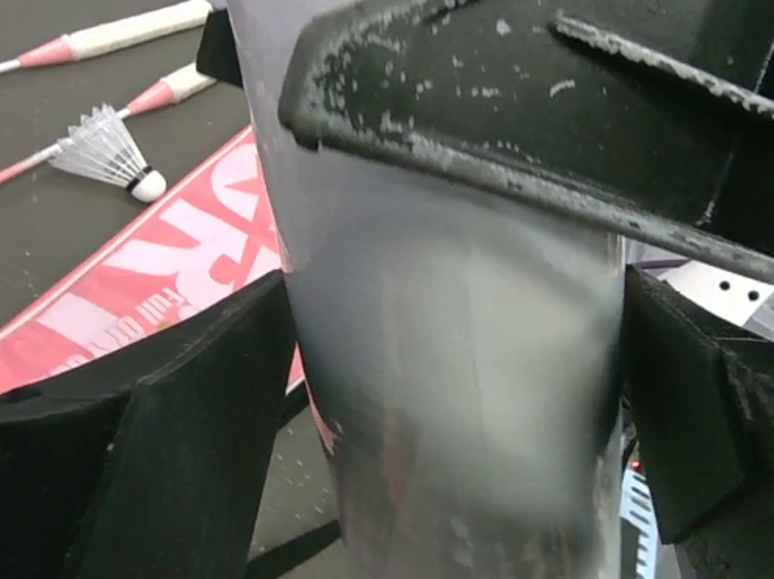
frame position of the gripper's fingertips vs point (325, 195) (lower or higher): lower
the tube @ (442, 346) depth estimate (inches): 3.9
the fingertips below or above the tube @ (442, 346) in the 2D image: above
